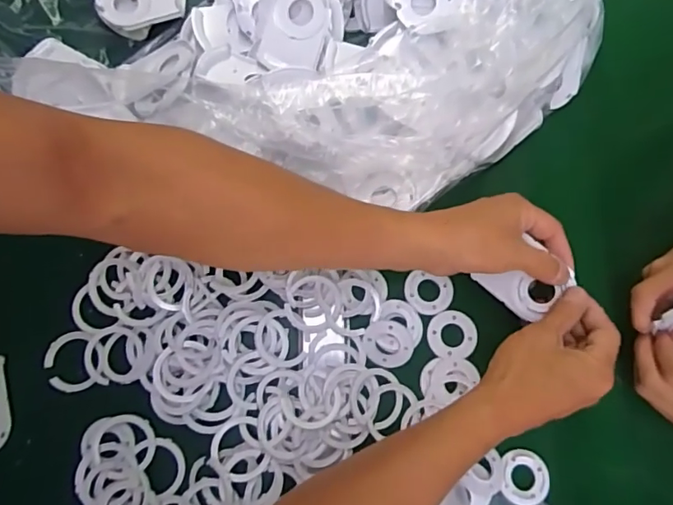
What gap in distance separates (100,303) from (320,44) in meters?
0.314

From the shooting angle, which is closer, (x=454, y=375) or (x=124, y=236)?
(x=124, y=236)

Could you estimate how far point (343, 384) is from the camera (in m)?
0.436

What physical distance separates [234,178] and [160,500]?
0.910 feet

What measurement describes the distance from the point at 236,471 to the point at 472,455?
190 mm

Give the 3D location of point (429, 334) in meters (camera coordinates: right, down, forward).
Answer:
(0.085, 0.074, 0.459)

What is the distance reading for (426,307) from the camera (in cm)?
46.6

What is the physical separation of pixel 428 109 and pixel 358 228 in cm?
16.0

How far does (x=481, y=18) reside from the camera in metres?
0.444

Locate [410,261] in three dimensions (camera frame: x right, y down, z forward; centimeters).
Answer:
(5.8, 0.7, 39.7)

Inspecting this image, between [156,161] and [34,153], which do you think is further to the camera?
[156,161]

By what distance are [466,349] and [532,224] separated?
0.127 meters

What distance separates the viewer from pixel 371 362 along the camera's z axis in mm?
447

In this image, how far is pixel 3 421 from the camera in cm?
43.7

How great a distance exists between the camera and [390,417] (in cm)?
43.8

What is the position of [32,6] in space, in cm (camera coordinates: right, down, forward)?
(-31.7, -25.7, 52.8)

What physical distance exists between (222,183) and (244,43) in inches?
9.24

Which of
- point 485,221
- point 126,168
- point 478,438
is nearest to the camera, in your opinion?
point 126,168

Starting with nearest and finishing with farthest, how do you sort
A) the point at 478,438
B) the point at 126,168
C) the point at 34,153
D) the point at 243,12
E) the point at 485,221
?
1. the point at 34,153
2. the point at 126,168
3. the point at 478,438
4. the point at 485,221
5. the point at 243,12

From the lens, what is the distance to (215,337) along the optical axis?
43.6cm

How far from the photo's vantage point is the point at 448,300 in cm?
46.8

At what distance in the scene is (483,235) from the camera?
389 mm

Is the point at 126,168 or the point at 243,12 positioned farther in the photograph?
the point at 243,12
